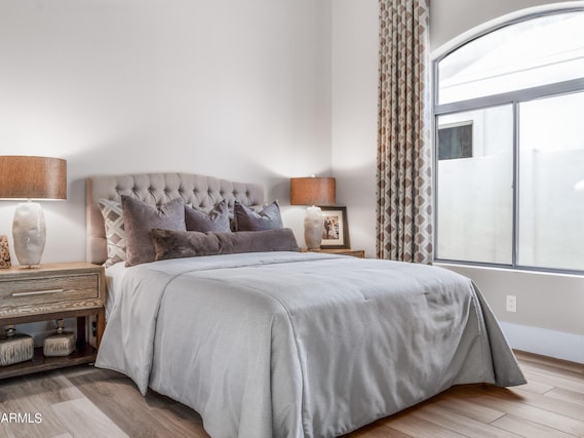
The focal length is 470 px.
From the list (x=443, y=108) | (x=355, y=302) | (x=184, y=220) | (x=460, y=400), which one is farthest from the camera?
(x=443, y=108)

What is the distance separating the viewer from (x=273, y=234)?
3431 mm

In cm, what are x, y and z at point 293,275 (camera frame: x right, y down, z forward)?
(1, 27, 230)

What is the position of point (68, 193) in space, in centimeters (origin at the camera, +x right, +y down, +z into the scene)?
(-157, -18, 335)

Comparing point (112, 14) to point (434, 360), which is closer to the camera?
point (434, 360)

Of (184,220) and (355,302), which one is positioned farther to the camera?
(184,220)

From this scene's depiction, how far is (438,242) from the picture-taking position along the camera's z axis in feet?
13.8

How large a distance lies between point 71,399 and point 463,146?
3417 millimetres

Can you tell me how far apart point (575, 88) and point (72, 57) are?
3.55 meters

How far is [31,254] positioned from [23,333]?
554 mm

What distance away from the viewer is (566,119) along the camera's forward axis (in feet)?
11.2

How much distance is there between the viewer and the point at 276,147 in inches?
181

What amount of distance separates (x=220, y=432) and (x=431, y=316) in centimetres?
117

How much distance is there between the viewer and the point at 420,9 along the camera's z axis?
4.01m

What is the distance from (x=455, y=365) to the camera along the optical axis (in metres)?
2.54

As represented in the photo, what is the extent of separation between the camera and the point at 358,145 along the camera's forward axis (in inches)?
186

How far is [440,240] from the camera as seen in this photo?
4.19 m

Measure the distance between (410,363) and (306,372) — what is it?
68cm

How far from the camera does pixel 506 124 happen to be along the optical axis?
3.74 metres

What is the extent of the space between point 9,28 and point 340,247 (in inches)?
127

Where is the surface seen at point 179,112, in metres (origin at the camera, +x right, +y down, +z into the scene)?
(-0.93, -0.88, 3.91)

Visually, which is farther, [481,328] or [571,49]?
[571,49]

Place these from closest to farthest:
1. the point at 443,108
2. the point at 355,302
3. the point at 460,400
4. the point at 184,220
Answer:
the point at 355,302
the point at 460,400
the point at 184,220
the point at 443,108
